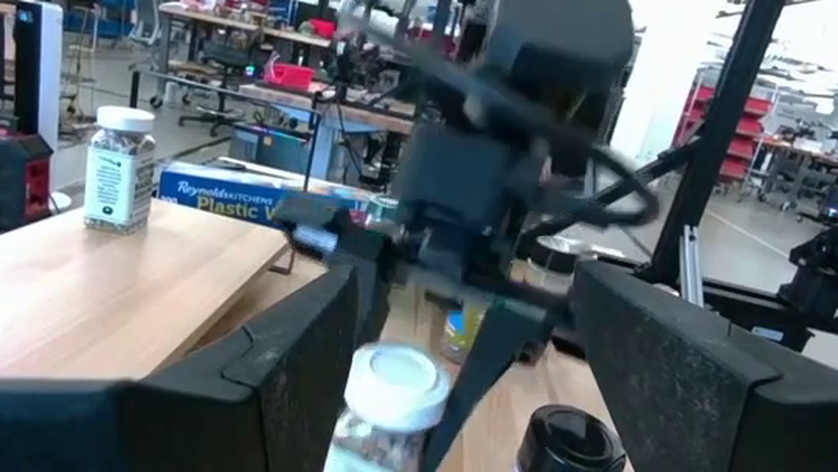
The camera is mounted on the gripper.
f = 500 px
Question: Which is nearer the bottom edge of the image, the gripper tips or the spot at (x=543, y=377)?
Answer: The spot at (x=543, y=377).

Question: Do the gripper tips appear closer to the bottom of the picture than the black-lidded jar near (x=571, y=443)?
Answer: No.

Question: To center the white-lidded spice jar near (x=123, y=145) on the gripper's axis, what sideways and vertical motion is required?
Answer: Left by 270 mm, down by 53 mm.

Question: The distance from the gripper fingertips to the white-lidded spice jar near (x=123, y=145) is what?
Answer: 433 mm.

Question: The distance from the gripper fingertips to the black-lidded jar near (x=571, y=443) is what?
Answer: 158 mm.

